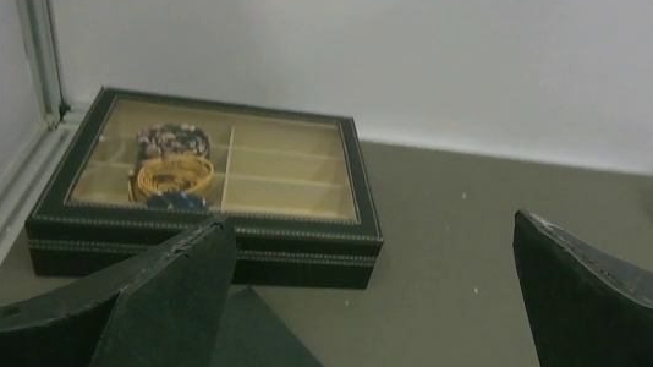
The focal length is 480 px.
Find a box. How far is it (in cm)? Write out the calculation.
Location: (152, 162)
Opposite edges: (51, 180), (371, 194)
Size in the image = √((371 - 51)² + (194 - 180)²) = 320 px
Physical size ≈ 33.1 cm
Depth = focal length · physical size / size in the image = 480 · 33.1 / 320 = 49.6 cm
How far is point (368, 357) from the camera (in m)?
0.480
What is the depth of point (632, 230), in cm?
77.8
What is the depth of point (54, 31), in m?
0.655
